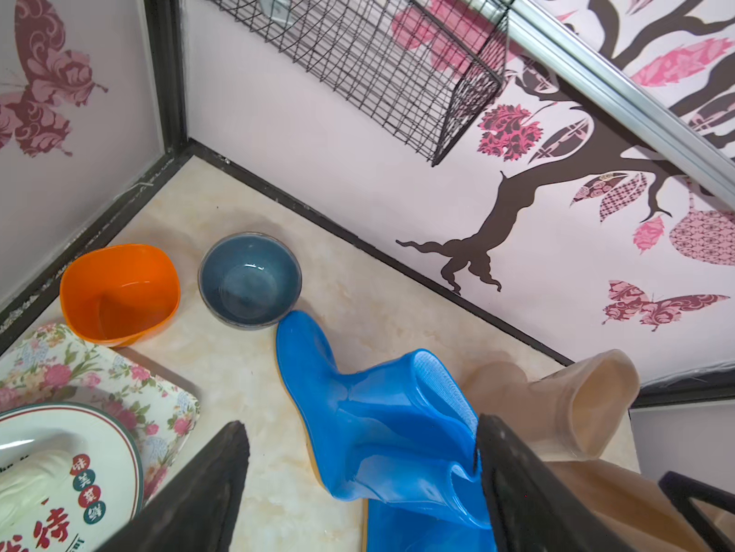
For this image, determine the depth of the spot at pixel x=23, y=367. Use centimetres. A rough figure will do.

roughly 34 cm

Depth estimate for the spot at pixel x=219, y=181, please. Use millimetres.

roughly 547 mm

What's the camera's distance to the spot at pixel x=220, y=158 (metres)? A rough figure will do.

roughly 0.58 m

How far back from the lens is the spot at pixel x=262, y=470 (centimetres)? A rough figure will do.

roughly 41 cm

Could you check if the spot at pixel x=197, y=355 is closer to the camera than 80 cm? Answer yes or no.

yes

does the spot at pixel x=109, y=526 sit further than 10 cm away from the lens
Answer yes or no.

yes

